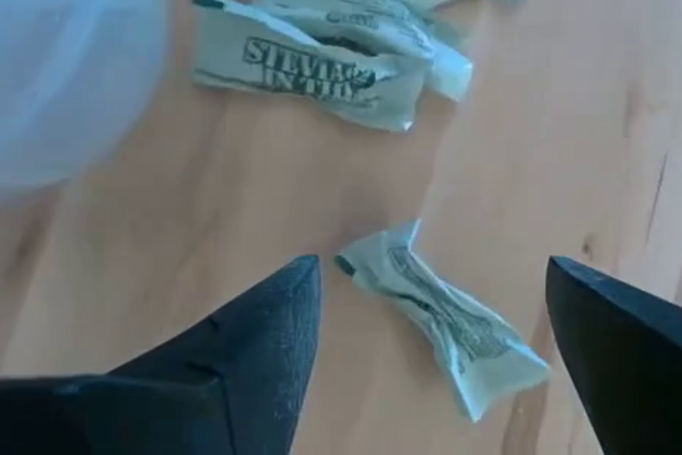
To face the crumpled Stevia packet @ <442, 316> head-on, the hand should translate 0.2 centimetres to the right and 2.3 centimetres down.
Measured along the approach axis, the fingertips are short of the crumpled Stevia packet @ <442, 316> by 1.7 centimetres.
